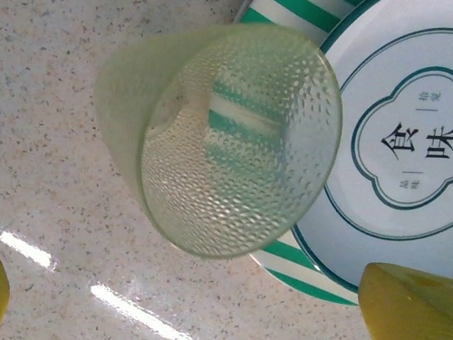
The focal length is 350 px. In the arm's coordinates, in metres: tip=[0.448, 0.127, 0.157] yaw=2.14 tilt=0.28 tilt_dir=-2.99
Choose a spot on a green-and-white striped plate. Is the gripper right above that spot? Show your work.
Green-and-white striped plate: pixel (412, 142)
Where the gripper would land: (157, 156)
Error right in the picture ≈ 0.157 m
Error up in the picture ≈ 0.011 m
Picture right, in the arm's axes = (cos(yaw), sin(yaw)) = (cos(2.14), sin(2.14)) = (-0.539, 0.842)
Picture up, in the arm's axes = (-sin(yaw), cos(yaw)) = (-0.842, -0.539)
Move = error right * picture right + error up * picture up = 0.157 * (-0.539, 0.842) + 0.011 * (-0.842, -0.539) = (-0.094, 0.126) m
Target = tip + move = (0.448, 0.127) + (-0.094, 0.126) = (0.354, 0.253) m
Distance to move = sqrt((-0.094)^2 + 0.126^2) = 0.157 m
Lined up (within 0.02 m)? 0.157 >= 0.02, so no
